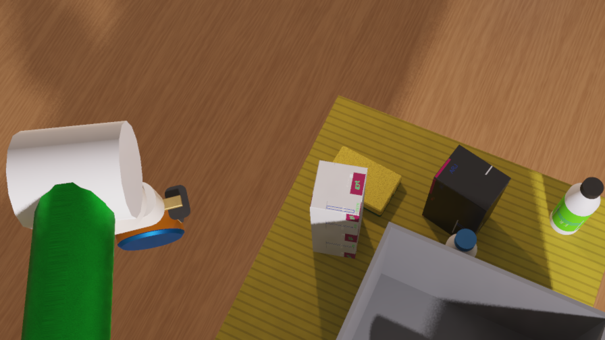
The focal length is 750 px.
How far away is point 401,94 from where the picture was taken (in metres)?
2.267

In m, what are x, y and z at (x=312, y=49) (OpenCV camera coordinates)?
(0.033, -0.378, 2.343)

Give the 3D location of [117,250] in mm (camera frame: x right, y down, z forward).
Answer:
(-520, 226, 2096)

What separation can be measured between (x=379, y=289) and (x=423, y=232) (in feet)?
0.395

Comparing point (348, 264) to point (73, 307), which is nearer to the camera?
point (73, 307)

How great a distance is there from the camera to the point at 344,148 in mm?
1245

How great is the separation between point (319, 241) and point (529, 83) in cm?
135.5

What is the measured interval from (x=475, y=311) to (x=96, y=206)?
0.690 metres

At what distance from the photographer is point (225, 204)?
84.29 inches

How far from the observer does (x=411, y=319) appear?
1149mm

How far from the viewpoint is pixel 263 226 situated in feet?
6.923

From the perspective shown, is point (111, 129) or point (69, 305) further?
point (111, 129)

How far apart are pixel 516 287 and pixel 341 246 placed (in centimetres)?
28.5

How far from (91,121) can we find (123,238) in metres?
1.433

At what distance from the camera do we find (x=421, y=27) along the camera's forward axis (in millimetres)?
2362

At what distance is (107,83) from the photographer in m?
2.319

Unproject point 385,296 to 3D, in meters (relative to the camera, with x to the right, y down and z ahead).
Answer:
(0.129, 0.197, 1.165)

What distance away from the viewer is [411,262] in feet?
3.505

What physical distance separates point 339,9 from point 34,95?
0.997m

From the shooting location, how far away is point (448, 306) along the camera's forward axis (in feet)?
3.790

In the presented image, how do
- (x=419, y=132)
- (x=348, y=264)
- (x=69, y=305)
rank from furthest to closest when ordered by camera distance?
(x=419, y=132), (x=348, y=264), (x=69, y=305)

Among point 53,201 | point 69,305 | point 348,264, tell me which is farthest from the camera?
point 348,264

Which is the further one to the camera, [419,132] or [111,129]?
[419,132]
